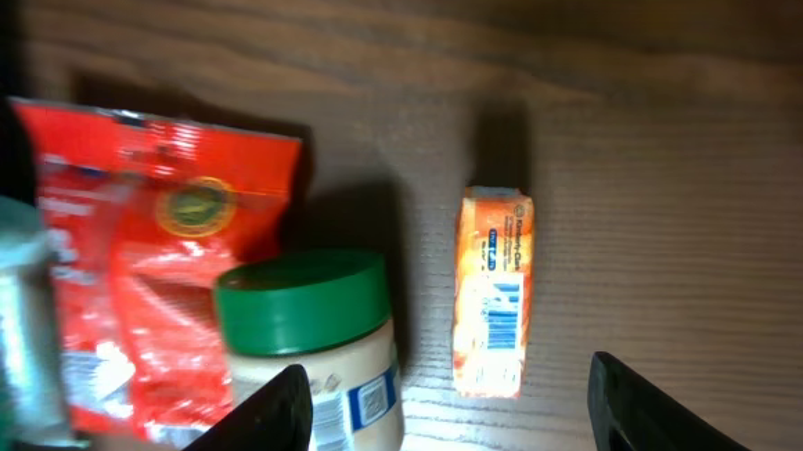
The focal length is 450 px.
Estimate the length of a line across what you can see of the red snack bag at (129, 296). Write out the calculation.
Actual size ~ 14.4 cm
Edge pixels: (109, 430), (158, 118)
Size in pixels = sqrt((158 - 109)**2 + (430 - 118)**2) = 316 px
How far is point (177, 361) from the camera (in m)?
0.190
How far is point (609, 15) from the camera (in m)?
0.188
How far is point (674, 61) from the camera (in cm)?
19.0
